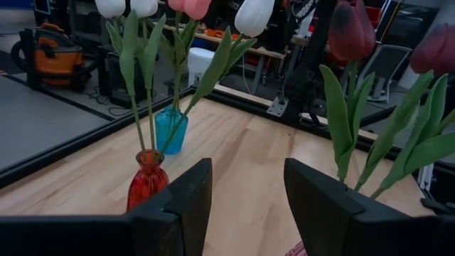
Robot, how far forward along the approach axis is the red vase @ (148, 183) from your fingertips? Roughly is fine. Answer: Roughly 18 cm.
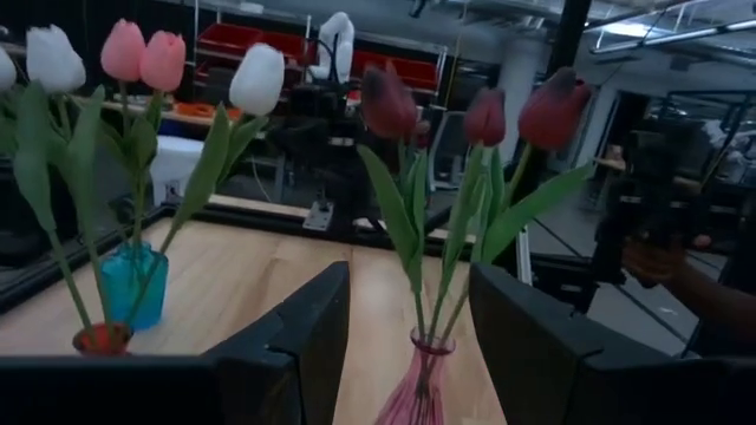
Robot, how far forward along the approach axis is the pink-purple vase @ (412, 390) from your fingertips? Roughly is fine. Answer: Roughly 14 cm.
